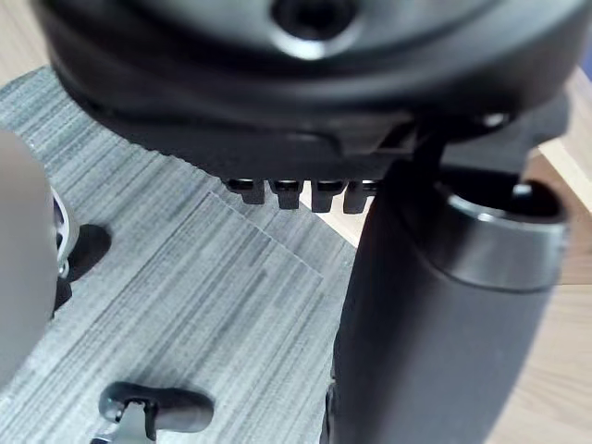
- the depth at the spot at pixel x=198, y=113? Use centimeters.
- 5.0 cm.
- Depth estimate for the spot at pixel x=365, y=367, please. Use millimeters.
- 62 mm.
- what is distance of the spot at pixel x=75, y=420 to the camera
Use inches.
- 17.7 in.
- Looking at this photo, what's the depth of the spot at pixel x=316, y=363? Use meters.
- 0.622 m.
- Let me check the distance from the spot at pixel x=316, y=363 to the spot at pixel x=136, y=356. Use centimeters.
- 35.9 cm.
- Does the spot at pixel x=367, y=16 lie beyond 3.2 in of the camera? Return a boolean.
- False
